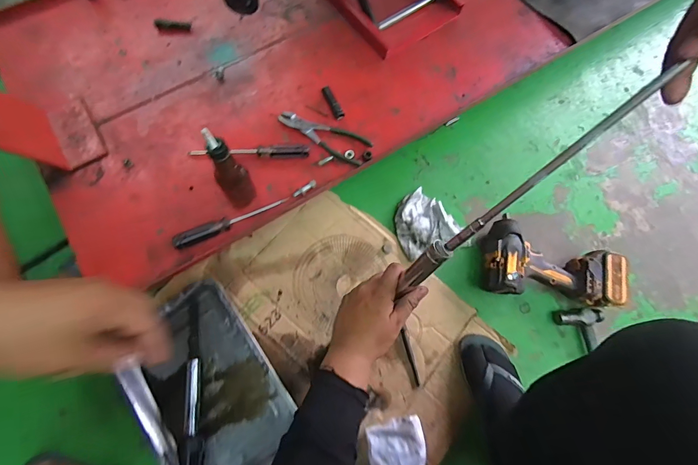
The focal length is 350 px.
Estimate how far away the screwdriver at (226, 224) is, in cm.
64.8
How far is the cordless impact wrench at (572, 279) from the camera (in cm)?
75.5
